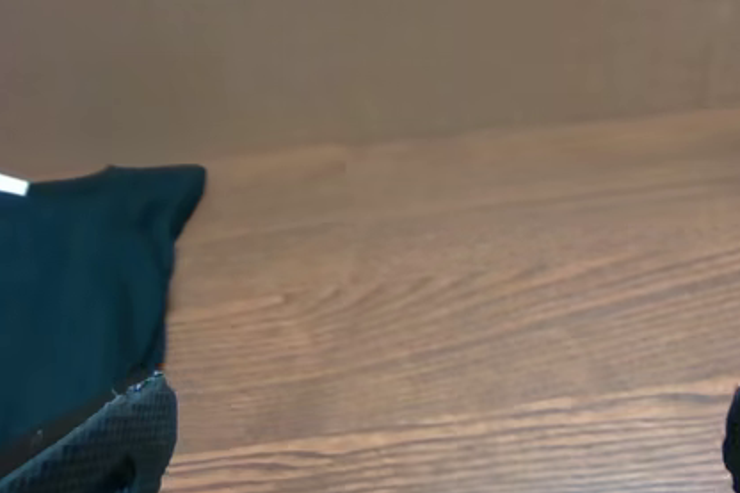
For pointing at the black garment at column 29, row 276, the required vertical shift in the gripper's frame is down.
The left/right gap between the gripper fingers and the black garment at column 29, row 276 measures 11 inches left.
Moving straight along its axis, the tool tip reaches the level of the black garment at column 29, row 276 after 10 inches.
